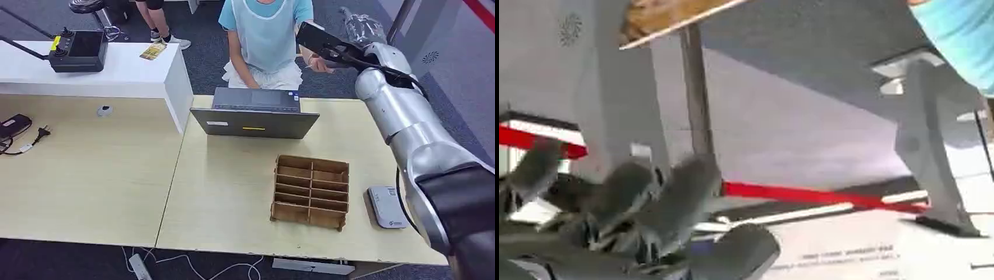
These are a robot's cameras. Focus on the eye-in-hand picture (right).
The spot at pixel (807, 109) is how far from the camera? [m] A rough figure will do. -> I'd estimate 3.98 m.
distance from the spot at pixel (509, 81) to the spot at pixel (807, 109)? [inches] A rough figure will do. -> The distance is about 81 in.
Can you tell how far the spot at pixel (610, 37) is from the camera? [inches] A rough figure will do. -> Around 54 in.
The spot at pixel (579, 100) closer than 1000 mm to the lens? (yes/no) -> no
